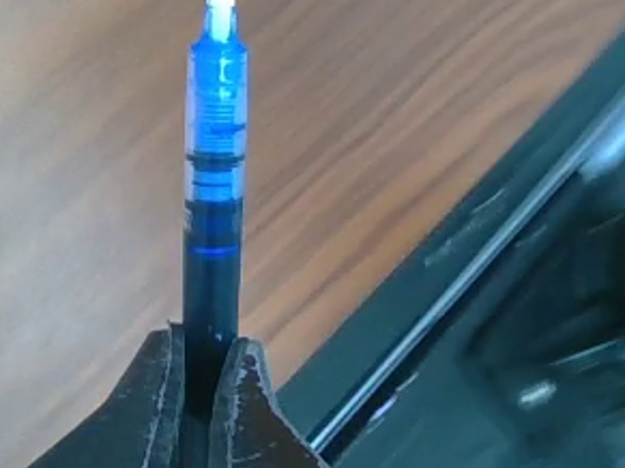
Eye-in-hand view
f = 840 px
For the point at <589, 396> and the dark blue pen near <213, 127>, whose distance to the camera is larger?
The point at <589, 396>.

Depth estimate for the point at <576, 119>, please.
42.3 cm.

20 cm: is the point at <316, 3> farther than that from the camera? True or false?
True.

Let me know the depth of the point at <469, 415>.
36.5 cm.

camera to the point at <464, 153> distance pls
37.5 cm.

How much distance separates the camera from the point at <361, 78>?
34.1 cm.

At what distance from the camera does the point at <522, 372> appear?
38.2 cm.

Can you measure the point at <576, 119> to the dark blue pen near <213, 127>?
33.3 cm.

